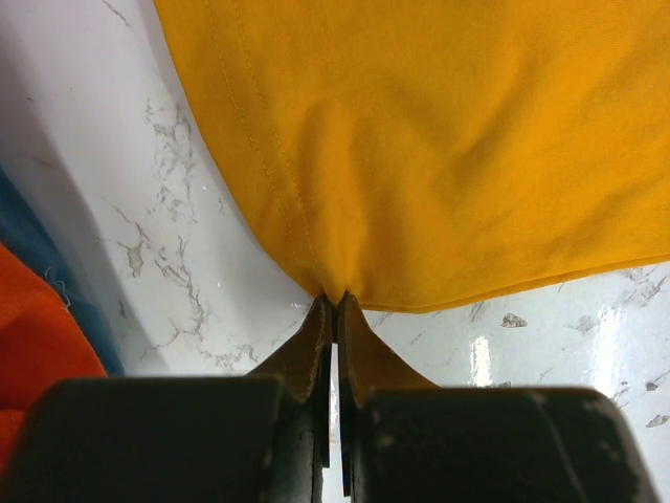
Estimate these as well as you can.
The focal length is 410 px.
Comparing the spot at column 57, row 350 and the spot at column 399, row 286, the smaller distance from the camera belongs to the spot at column 57, row 350.
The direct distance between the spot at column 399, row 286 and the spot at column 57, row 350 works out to 10.9 centimetres.
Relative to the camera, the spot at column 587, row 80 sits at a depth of 12.6 centimetres.
